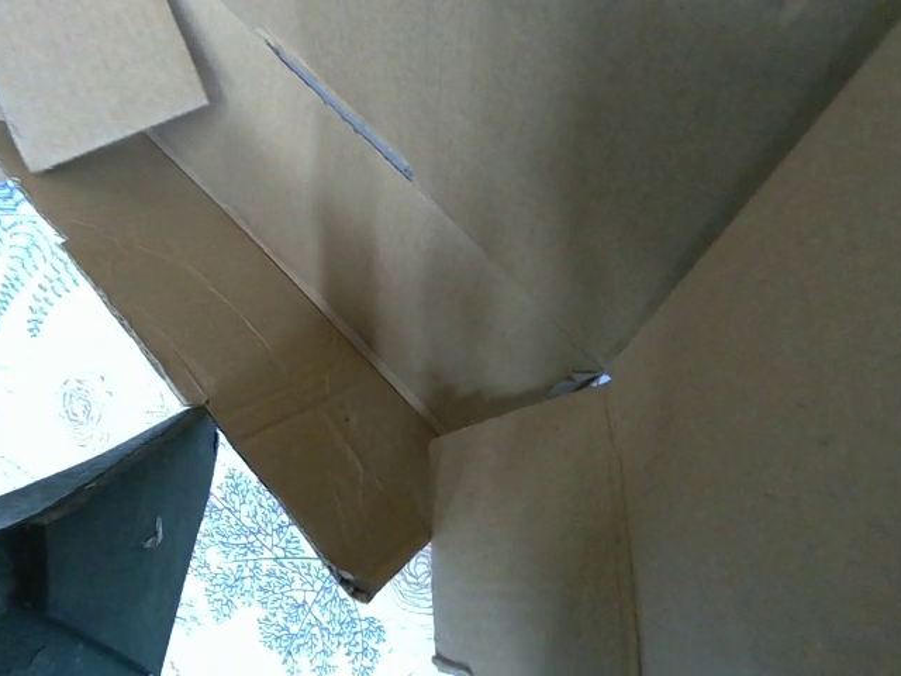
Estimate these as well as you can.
Operator: Would the brown cardboard located at (95, 78) remain out ahead of the end effector after it moves 210 millimetres forward? Format: JSON
Robot: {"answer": false}
Operator: left or right of the gripper, the brown cardboard located at (95, 78)? Format: JSON
Robot: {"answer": "left"}
